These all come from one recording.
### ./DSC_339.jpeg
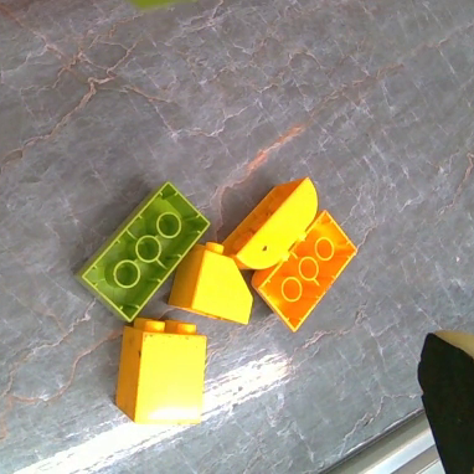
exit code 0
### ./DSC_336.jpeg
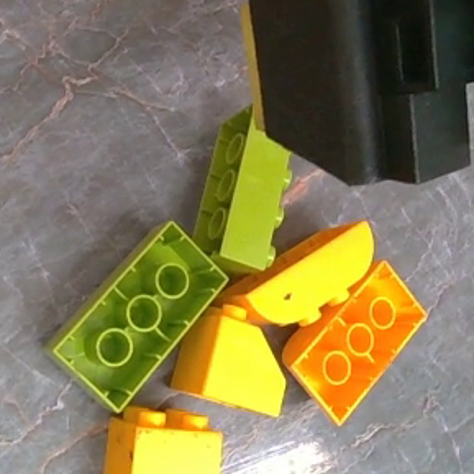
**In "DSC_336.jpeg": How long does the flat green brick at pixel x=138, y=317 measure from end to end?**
Roughly 64 mm.

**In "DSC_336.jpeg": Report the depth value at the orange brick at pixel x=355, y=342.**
The orange brick at pixel x=355, y=342 sits about 266 mm away.

